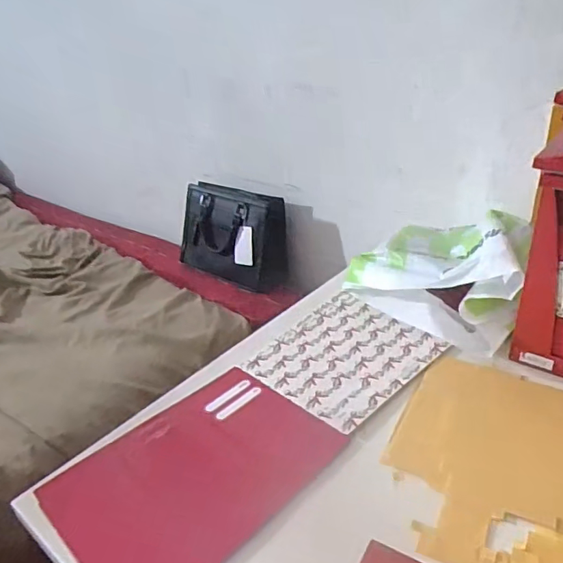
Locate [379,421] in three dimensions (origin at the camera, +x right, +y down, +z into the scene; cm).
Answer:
(10.8, 15.3, 55.5)

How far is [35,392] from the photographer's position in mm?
820

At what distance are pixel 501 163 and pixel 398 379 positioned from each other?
1.410 ft

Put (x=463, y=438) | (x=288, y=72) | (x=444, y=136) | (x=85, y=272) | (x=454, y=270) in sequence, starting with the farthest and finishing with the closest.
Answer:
(x=85, y=272), (x=288, y=72), (x=444, y=136), (x=454, y=270), (x=463, y=438)

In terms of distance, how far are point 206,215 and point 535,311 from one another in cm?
76.3

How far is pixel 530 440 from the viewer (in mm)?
516

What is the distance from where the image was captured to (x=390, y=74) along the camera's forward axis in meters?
0.892

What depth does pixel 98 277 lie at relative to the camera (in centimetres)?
111.6

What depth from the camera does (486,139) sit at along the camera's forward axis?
2.695 feet

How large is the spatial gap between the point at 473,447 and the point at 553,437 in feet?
0.277

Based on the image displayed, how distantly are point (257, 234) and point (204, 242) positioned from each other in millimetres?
156

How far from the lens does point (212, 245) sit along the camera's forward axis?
1144 mm

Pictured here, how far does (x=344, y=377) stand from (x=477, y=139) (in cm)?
47.7

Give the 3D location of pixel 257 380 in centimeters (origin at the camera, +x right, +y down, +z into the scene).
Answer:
(-3.0, 12.2, 62.3)

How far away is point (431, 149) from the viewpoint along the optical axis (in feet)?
2.912

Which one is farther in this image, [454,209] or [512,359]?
[454,209]

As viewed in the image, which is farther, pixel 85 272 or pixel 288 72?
pixel 85 272

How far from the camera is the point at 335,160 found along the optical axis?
1.030 meters

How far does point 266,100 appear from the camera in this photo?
1043mm

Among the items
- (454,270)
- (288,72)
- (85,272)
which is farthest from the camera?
(85,272)

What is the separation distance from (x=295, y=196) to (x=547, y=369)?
2.103ft

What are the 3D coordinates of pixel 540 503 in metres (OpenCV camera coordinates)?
(0.234, 0.201, 0.458)

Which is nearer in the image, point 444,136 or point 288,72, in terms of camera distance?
point 444,136
